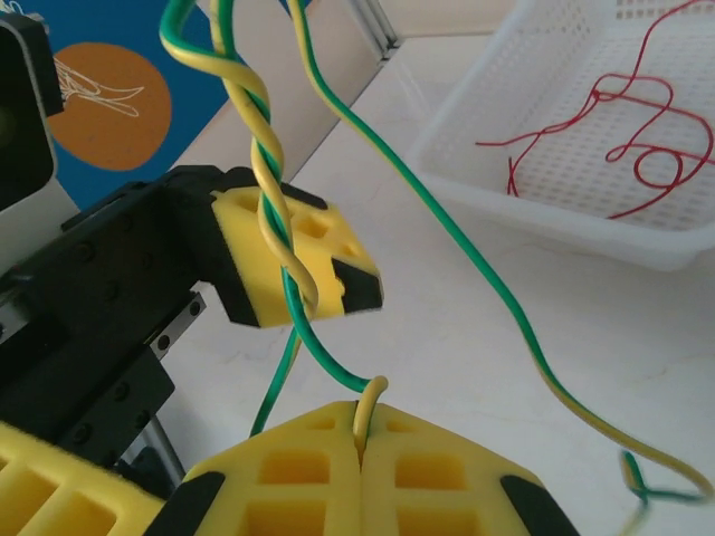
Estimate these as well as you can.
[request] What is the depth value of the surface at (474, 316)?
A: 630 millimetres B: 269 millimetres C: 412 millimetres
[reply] C
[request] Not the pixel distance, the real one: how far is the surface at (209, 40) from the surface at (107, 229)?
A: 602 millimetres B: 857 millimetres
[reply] A
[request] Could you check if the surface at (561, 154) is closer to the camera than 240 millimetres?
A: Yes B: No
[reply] B
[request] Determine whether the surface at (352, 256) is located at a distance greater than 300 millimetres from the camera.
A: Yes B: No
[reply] B
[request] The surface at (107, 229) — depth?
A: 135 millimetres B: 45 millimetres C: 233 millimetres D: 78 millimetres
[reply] A
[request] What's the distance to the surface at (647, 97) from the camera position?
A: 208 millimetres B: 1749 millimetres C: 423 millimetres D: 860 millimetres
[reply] C
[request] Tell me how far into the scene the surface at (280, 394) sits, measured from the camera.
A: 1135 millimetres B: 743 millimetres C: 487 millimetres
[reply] C
